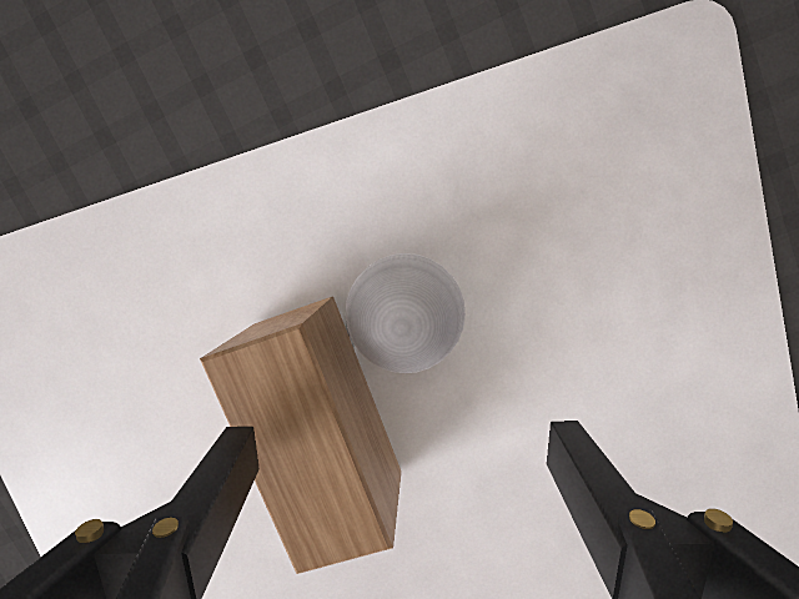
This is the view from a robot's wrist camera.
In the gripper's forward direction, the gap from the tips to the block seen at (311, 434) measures 0.6 cm.
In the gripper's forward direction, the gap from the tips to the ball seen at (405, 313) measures 1.4 cm.
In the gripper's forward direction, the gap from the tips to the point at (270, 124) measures 6.5 cm.
